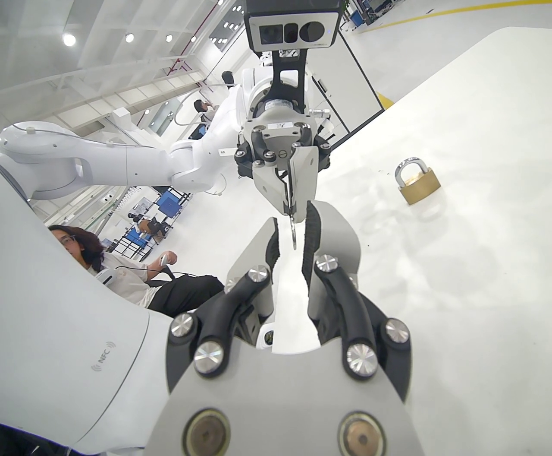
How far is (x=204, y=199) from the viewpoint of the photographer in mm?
5149

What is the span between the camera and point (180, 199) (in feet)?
17.648

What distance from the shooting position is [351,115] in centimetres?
193.0

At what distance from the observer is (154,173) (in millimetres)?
435

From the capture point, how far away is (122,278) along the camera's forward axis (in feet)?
3.613

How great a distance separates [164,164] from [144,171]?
0.044m

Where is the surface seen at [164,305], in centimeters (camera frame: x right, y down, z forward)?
(-61.5, 48.5, 107.1)

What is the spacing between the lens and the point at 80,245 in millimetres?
1000

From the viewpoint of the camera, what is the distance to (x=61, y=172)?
36.0 cm

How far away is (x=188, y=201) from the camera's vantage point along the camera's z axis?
5691 mm

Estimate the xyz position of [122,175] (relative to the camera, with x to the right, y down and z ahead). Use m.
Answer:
(-0.327, -0.082, 0.416)

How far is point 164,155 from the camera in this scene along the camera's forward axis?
1.437 ft

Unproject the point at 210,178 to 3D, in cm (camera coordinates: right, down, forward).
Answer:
(-15.3, -8.4, 46.1)
